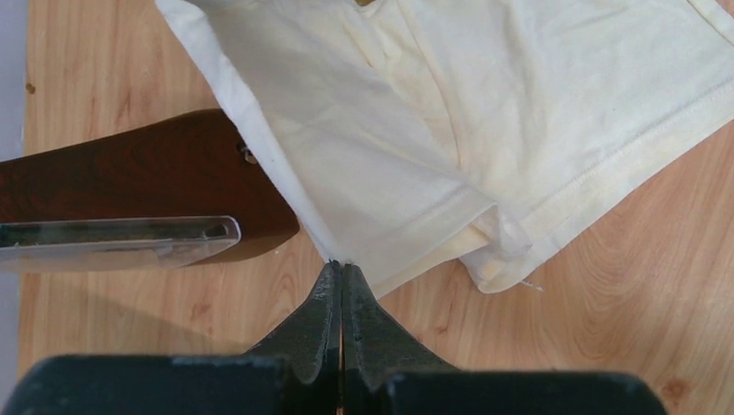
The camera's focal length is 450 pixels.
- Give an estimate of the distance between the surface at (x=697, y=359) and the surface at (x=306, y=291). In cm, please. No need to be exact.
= 26
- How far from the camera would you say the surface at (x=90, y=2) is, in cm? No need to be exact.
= 39
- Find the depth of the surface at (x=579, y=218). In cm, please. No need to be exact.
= 28
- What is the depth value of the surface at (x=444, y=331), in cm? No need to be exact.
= 32
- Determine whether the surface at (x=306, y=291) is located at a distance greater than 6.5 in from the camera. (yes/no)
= yes
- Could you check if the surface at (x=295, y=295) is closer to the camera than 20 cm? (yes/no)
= no
